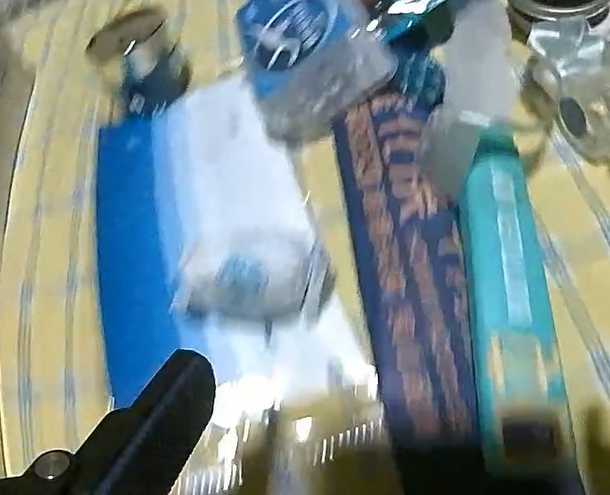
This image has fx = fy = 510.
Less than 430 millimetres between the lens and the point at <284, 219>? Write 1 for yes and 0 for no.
1
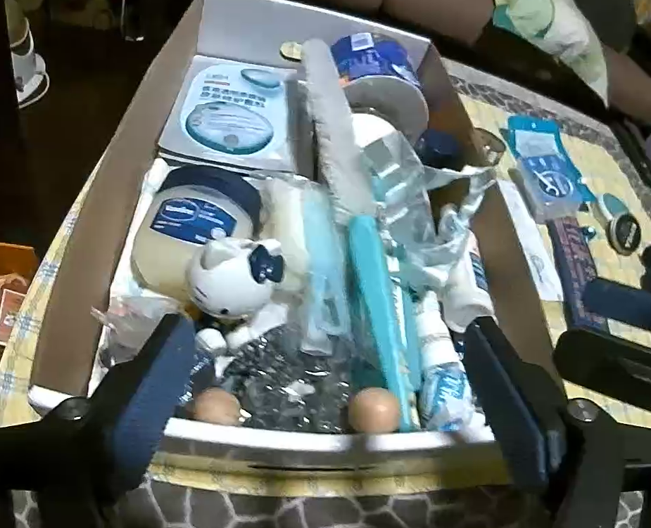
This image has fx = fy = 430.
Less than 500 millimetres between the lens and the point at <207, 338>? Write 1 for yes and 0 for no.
1
